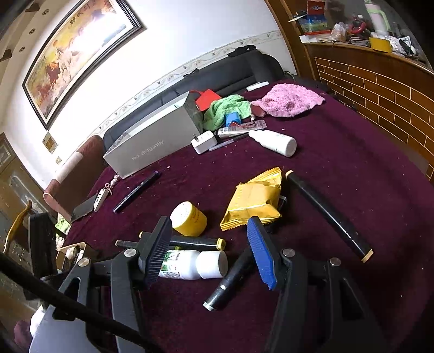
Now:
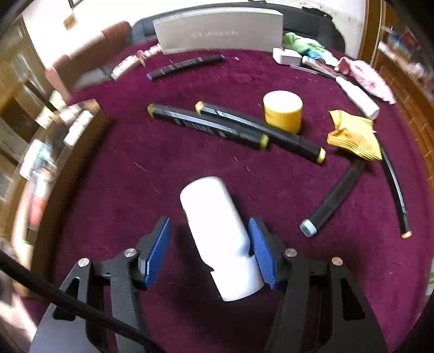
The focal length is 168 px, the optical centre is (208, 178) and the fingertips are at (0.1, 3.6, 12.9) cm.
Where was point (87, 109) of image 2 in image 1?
[82, 249]
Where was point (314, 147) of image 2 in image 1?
[213, 240]
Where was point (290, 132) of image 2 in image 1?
[194, 236]
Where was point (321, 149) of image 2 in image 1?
[218, 239]
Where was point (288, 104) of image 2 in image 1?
[183, 216]
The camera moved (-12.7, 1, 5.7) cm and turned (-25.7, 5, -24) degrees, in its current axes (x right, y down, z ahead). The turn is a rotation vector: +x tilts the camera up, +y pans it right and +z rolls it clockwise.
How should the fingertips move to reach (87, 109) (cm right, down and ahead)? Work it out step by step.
Match in image 1: (82, 249)
Lens distortion: too large to triangulate
Estimated depth: about 19.2 cm
Right of the camera: about -18.7 cm
Down from the camera: about -10.7 cm
Offset = (right, down, depth) - fingertips = (-18.7, -10.7, 19.2) - (0.1, 3.6, 12.9) = (-18.8, -14.3, 6.3) cm
Would the fingertips close on that exact spot? no
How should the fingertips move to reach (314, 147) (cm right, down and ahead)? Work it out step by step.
Match in image 1: (213, 240)
Lens distortion: too large to triangulate
Estimated depth: about 13.7 cm
Right of the camera: about 10.3 cm
Down from the camera: about -3.0 cm
Offset = (right, down, depth) - fingertips = (10.3, -3.0, 13.7) - (0.1, 3.6, 12.9) = (10.2, -6.6, 0.8) cm
Would the fingertips close on that exact spot? no
